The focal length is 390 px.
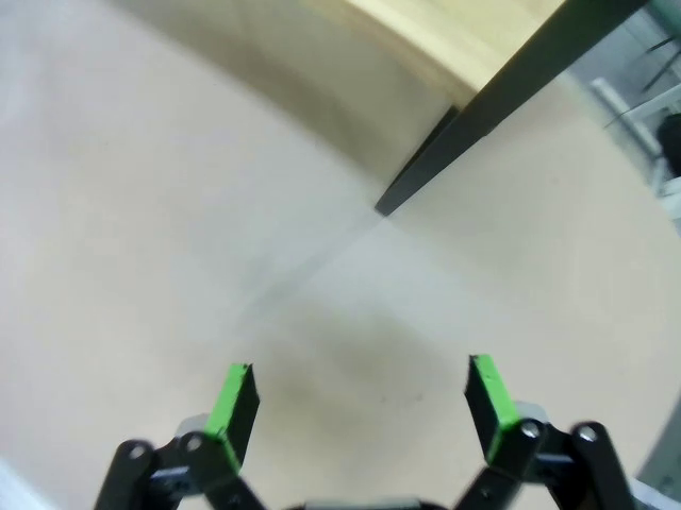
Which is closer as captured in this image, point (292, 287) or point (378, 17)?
point (378, 17)

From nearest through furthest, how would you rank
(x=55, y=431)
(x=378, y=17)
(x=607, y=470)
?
(x=607, y=470) → (x=378, y=17) → (x=55, y=431)

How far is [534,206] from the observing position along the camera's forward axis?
0.923ft

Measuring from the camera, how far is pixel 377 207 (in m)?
0.266

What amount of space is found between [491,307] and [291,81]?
229 millimetres

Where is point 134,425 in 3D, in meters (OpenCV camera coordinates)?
(-0.155, 0.121, 0.238)

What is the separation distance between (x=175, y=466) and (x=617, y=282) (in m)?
0.362

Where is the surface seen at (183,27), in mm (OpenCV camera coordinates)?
(-134, -200, 259)

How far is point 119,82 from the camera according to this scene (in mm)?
251

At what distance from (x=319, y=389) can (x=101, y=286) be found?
0.176 metres

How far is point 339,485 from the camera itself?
9.93 inches

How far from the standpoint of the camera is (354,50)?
0.898ft

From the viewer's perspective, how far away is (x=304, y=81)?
26.7cm

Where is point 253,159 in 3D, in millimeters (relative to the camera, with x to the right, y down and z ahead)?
(-63, -74, 259)

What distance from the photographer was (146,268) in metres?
0.246

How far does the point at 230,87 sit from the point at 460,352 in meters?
0.263

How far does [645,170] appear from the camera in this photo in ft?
4.324

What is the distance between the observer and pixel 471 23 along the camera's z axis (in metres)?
0.106

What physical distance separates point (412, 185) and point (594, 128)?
247mm

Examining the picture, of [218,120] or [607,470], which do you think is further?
[218,120]

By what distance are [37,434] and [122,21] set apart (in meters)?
0.368

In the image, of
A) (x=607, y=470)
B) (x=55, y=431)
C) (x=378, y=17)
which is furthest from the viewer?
(x=55, y=431)

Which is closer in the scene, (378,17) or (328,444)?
(378,17)
